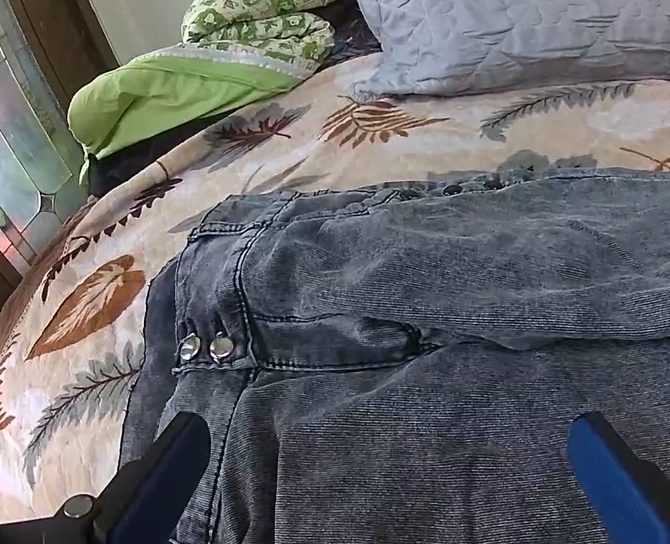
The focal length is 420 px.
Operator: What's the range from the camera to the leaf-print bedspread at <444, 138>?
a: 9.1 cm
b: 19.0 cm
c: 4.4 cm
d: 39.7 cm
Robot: d
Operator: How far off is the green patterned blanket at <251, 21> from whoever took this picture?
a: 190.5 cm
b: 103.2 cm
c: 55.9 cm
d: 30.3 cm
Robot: c
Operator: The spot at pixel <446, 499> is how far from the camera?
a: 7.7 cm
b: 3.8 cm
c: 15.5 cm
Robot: c
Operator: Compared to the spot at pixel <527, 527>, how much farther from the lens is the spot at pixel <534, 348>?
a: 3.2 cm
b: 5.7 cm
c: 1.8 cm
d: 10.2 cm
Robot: b
